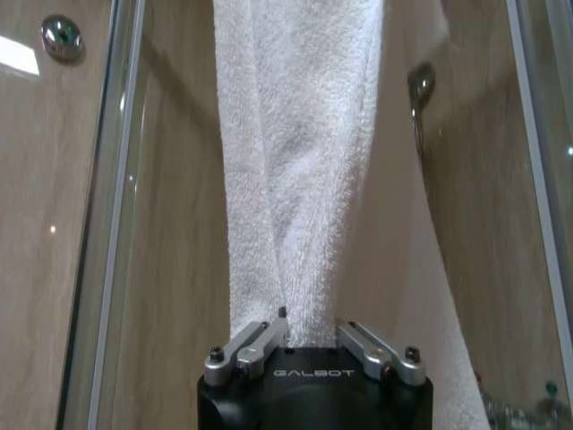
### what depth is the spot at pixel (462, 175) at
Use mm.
The spot at pixel (462, 175) sits about 811 mm away.

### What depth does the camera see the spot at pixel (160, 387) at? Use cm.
Roughly 81.8 cm.

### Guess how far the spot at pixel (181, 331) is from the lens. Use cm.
The depth is 86.8 cm.

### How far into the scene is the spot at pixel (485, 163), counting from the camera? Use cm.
It's 76.0 cm away.

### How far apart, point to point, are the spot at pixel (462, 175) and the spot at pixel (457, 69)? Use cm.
Roughly 23.8 cm.

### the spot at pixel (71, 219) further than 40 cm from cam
Yes.

